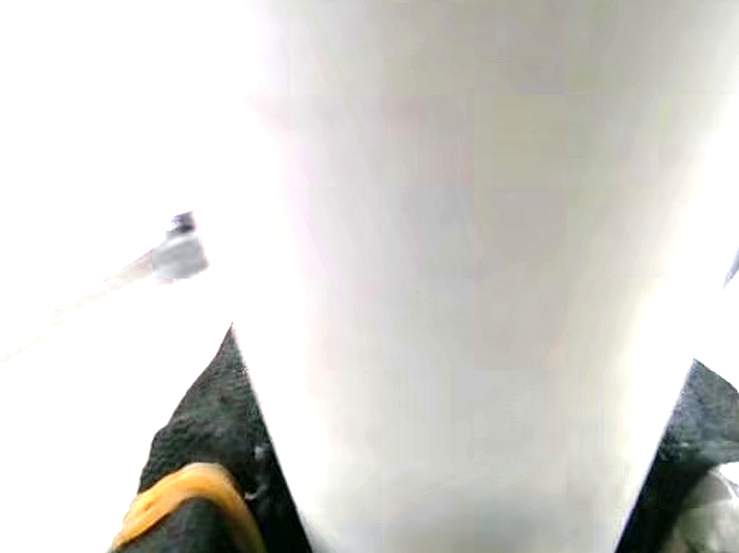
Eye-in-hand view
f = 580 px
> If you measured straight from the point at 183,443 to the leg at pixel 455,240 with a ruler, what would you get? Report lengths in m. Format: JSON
{"value_m": 0.038}
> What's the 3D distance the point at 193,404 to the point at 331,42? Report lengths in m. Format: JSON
{"value_m": 0.055}
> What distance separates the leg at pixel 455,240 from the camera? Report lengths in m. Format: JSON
{"value_m": 0.042}
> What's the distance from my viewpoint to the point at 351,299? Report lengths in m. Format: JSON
{"value_m": 0.046}
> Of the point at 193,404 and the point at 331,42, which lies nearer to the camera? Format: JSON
{"value": "point at 331,42"}
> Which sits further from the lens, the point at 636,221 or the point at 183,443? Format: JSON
{"value": "point at 183,443"}
